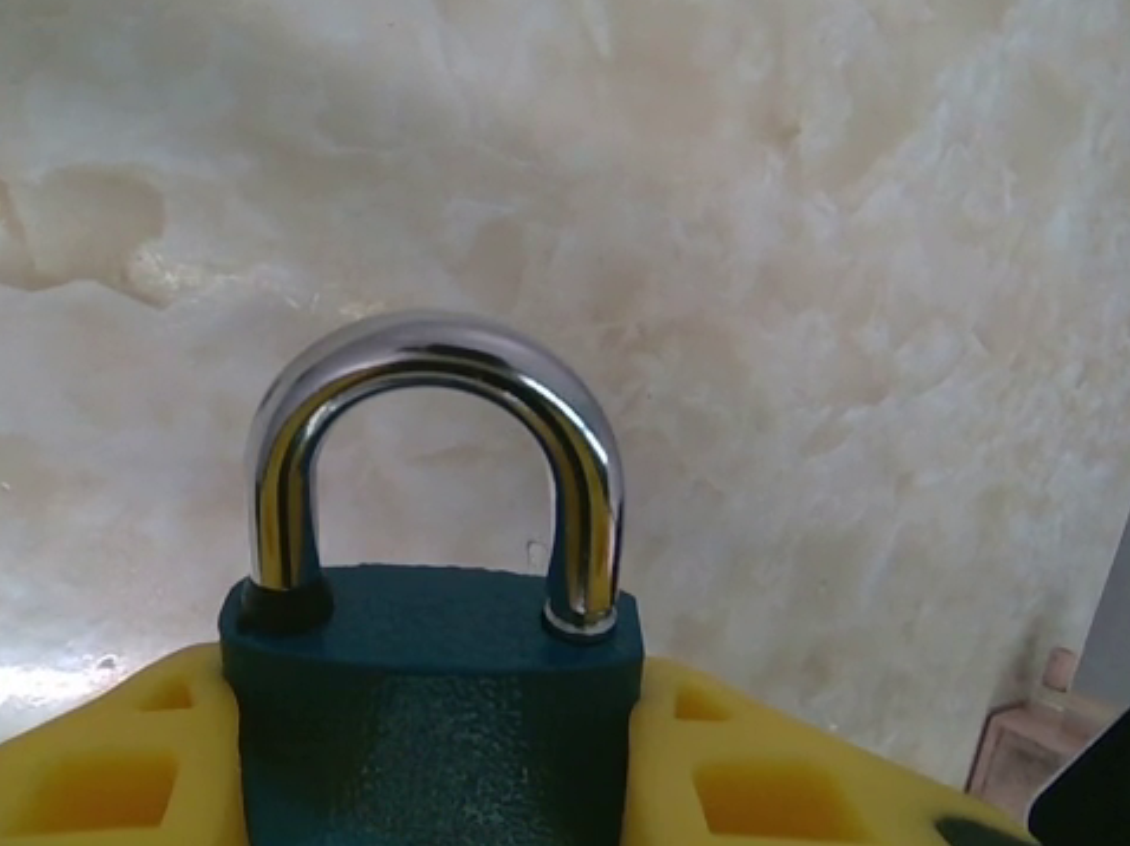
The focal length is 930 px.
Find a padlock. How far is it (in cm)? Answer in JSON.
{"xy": [433, 712], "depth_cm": 7.3}
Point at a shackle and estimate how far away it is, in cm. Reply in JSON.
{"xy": [391, 350], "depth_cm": 7.3}
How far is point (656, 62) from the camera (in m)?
0.26
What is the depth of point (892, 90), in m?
0.32
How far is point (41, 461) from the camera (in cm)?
19.2
